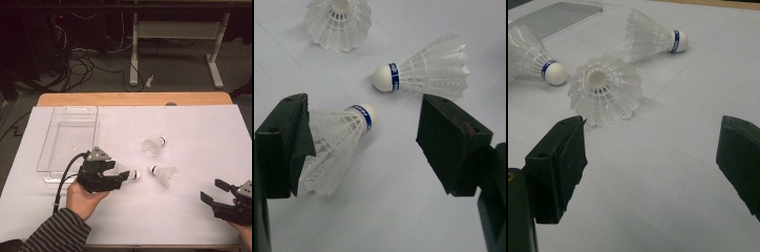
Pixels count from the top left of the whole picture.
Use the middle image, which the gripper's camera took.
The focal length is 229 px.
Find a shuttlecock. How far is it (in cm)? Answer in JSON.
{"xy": [337, 139], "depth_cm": 14.8}
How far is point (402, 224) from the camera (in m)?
0.169
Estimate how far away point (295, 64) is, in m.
0.222
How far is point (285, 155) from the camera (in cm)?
7.9
